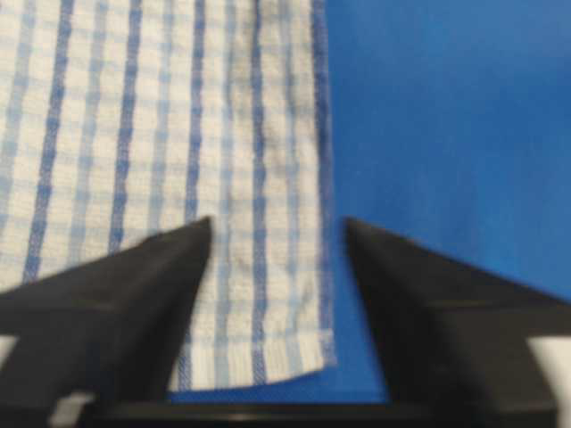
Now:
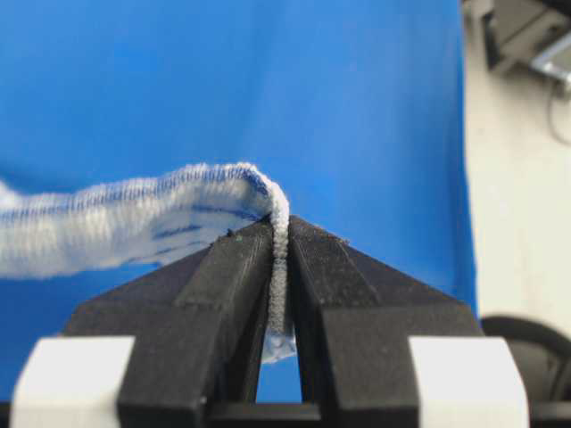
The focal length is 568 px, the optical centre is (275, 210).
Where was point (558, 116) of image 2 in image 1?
out of view
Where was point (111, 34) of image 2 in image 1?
out of view
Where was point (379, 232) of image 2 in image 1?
out of view
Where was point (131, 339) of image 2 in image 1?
on the gripper
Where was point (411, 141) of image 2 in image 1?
out of view
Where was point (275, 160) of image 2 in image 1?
out of view
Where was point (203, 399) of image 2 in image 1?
on the gripper
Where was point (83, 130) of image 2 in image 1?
out of view
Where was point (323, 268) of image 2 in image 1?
on the gripper
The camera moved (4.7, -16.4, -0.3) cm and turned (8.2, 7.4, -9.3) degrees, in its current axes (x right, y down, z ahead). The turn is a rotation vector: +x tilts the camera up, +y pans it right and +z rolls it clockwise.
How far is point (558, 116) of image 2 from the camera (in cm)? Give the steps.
In image 1: out of view, so can't triangulate
Depth by eye ~ 152.9 cm
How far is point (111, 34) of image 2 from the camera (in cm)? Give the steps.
In image 1: out of view, so can't triangulate
Depth by eye ~ 34.7 cm
